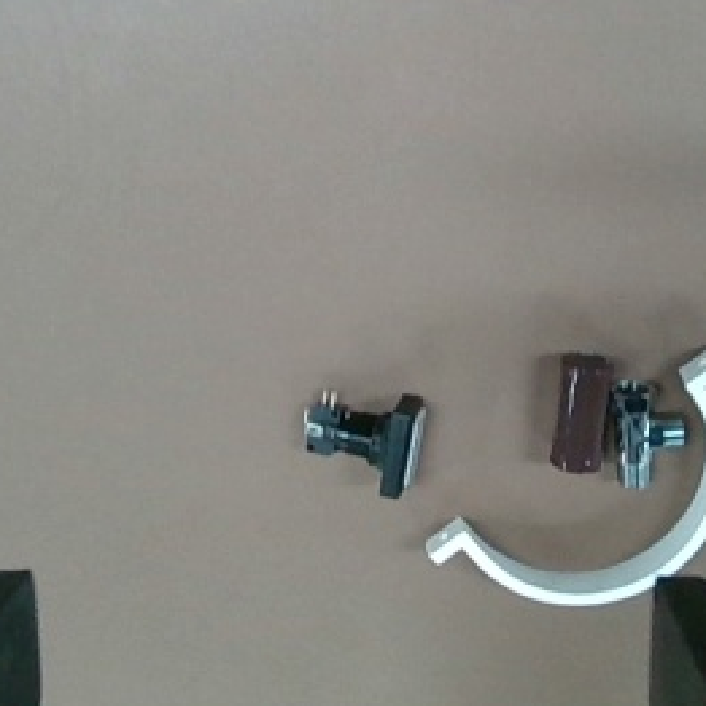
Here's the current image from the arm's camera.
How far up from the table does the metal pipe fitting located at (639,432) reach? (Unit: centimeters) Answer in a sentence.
As it sits, the metal pipe fitting located at (639,432) is 1.9 centimeters tall.

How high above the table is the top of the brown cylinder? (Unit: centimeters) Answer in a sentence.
The top of the brown cylinder is 2.5 centimeters above the table.

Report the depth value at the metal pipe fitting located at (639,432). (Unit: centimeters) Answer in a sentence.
The metal pipe fitting located at (639,432) is at a depth of 57.2 centimeters.

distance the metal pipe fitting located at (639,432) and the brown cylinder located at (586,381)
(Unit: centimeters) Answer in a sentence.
The segment joining the metal pipe fitting located at (639,432) and the brown cylinder located at (586,381) has a length of 4.4 centimeters.

